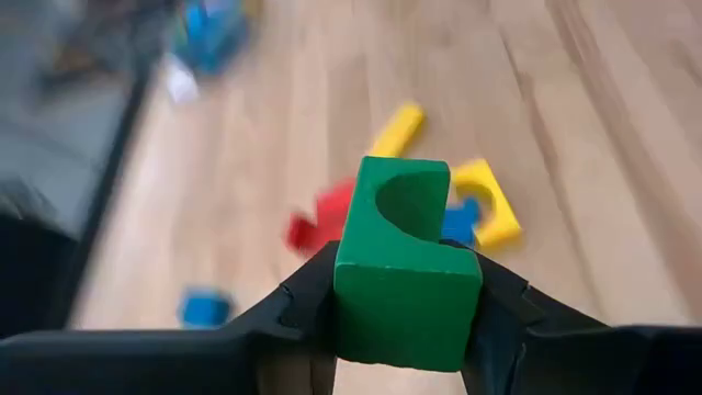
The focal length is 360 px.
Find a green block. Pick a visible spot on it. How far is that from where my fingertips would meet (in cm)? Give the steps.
Where the fingertips would meet: at (386, 263), depth ≈ 11.0 cm
Green block: at (406, 263), depth ≈ 7.3 cm
Ahead = object depth − fingertip depth = 7.3 − 11.0 = -3.7 cm
Right of the fingertips ≈ 0.1 cm
Down from the fingertips ≈ -0.6 cm
Straight-line distance = √(ahead² + right² + down²) = √((-3.7)² + 0.1² + (-0.6)²) = 3.7 cm
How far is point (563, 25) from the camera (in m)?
0.331
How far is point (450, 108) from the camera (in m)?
0.334
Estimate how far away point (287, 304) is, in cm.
6.7
